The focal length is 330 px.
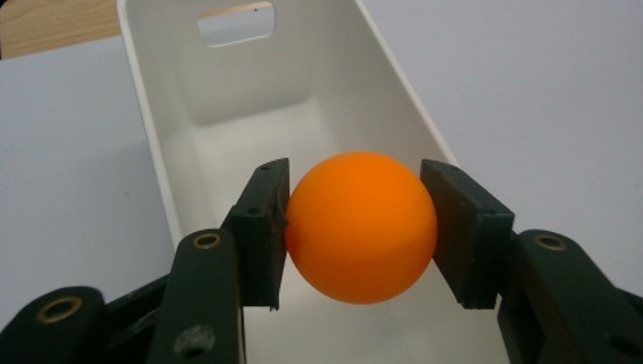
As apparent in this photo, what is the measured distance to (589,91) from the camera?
0.880ft

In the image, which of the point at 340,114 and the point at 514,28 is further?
the point at 514,28

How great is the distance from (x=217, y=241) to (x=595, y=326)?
2.71 inches

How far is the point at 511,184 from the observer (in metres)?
0.225

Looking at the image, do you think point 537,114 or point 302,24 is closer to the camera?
point 302,24

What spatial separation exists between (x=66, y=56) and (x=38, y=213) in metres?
0.126

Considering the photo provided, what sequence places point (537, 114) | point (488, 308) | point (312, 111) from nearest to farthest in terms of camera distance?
1. point (488, 308)
2. point (312, 111)
3. point (537, 114)

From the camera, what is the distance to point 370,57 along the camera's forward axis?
144mm

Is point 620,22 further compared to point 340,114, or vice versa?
point 620,22

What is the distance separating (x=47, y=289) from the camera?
0.584ft

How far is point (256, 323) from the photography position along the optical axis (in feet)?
0.576

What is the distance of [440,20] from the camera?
0.961 ft

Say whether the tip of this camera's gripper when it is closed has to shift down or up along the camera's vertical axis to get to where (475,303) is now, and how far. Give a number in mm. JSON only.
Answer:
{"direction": "down", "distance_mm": 23}

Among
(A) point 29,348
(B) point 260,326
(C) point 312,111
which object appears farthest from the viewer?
(C) point 312,111

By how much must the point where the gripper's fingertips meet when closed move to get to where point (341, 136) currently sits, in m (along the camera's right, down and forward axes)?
(0.003, -0.035, 0.095)

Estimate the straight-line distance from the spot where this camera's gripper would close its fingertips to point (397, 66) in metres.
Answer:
0.058

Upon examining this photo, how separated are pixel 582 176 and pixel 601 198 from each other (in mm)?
18

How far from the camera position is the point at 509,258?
75mm

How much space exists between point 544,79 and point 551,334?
284 millimetres

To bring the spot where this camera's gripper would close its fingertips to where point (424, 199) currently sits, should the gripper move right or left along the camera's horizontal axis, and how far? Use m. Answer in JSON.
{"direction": "right", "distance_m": 0.017}

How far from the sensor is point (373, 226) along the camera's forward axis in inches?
3.12

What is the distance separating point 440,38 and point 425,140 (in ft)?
0.668

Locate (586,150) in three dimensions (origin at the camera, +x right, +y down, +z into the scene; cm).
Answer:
(19.8, -2.3, 24.2)

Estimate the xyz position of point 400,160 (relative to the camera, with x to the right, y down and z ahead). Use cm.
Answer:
(3.6, -1.0, 14.7)

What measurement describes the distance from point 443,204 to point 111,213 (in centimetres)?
19.4

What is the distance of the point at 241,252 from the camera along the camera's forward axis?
0.253ft

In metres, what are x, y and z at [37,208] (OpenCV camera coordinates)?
(-0.171, 0.016, 0.197)
